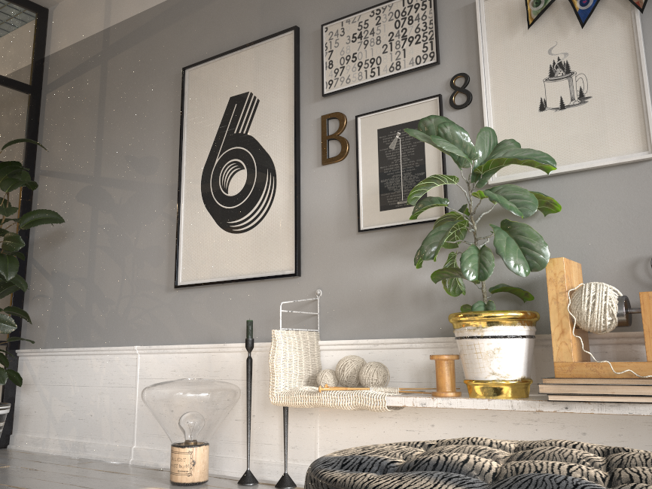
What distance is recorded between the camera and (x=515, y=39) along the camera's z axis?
255cm

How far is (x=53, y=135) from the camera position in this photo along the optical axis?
4.41 m

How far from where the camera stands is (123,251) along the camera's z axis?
3.81 m

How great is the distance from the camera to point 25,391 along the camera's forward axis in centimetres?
417

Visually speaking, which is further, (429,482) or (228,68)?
(228,68)

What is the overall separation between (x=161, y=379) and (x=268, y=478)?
0.85 m

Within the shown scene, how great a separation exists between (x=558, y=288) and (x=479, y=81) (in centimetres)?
96

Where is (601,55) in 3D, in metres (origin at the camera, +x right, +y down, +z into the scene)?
(0.98, -0.68, 2.36)

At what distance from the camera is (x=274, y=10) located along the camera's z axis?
11.0ft

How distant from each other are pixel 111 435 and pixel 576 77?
292 centimetres

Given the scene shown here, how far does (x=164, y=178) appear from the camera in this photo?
3.69m

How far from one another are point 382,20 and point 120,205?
190cm

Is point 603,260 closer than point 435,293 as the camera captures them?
Yes

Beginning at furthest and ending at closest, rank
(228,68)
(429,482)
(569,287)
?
(228,68)
(569,287)
(429,482)

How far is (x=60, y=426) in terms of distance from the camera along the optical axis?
12.9ft

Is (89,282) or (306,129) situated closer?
(306,129)

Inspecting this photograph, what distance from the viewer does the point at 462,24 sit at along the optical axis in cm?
272

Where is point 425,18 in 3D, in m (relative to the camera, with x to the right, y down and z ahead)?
(0.42, -0.97, 2.80)

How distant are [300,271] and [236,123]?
89cm

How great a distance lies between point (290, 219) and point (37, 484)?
1.59 m

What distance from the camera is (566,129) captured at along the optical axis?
240 centimetres

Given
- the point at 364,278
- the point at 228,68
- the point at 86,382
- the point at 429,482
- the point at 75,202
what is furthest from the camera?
the point at 75,202

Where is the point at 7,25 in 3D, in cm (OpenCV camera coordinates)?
(-217, -148, 442)
